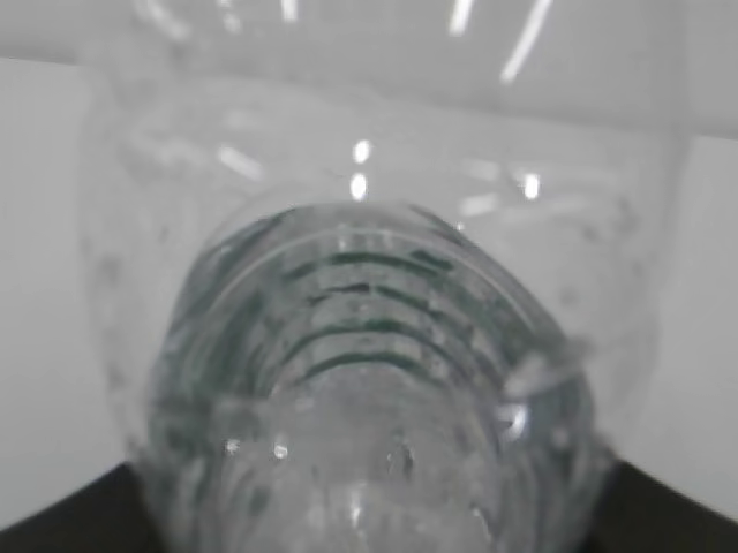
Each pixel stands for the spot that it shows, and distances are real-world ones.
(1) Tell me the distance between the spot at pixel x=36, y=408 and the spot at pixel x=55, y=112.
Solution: About 20.9 centimeters.
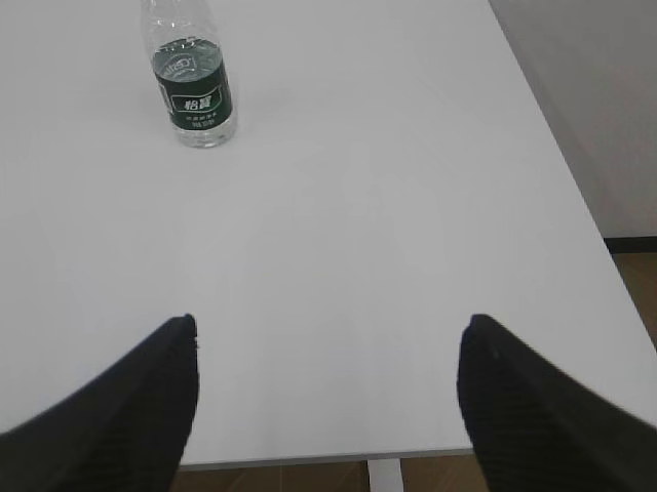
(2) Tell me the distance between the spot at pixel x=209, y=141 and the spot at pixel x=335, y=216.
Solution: About 14.0 centimeters.
